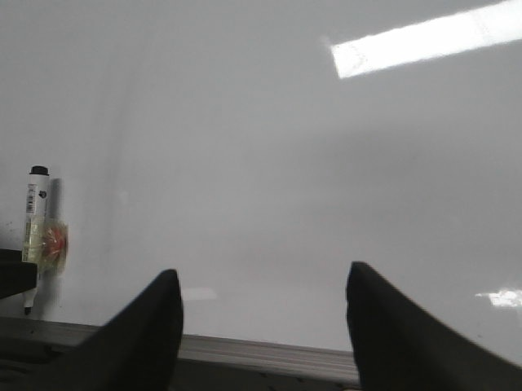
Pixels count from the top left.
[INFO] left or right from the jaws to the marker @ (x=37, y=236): left
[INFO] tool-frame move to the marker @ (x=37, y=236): left 15.9 cm; down 6.2 cm; forward 15.8 cm
